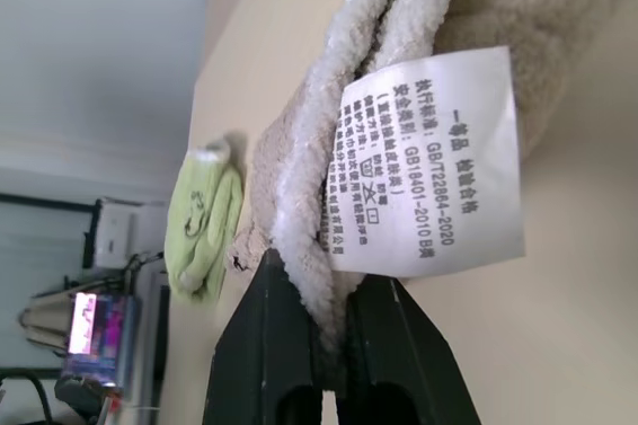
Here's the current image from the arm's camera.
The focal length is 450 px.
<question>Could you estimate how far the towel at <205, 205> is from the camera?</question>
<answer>about 0.441 m</answer>
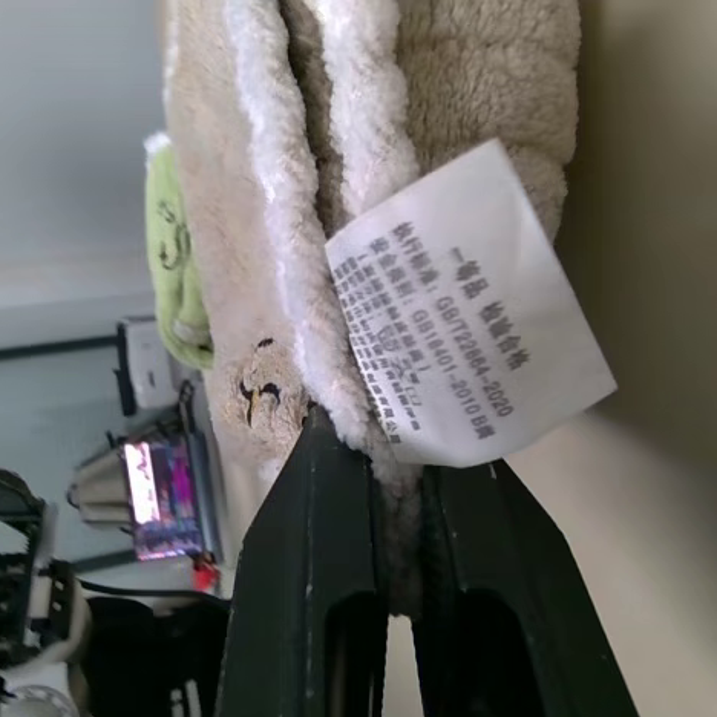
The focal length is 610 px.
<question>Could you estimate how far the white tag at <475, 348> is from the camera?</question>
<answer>about 0.062 m</answer>
